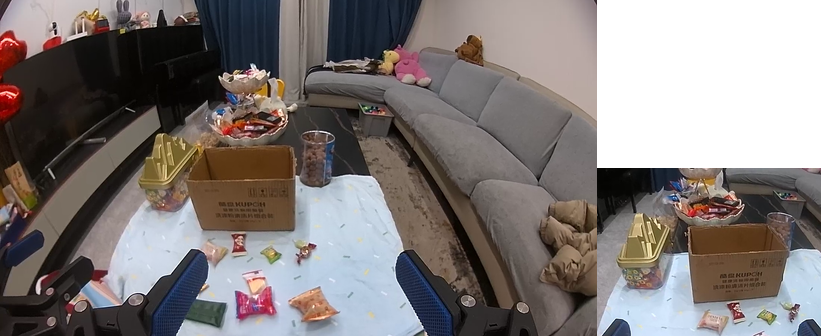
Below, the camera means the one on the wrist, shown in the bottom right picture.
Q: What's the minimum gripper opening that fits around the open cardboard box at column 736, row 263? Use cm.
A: 23.2
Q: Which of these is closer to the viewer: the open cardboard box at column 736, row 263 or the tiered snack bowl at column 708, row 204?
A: open cardboard box
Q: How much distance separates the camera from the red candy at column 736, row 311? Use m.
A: 0.487
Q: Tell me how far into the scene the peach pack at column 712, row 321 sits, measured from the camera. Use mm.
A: 454
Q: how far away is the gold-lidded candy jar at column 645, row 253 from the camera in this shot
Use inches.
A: 20.5
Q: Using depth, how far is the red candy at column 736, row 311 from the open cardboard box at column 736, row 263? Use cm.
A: 12.0
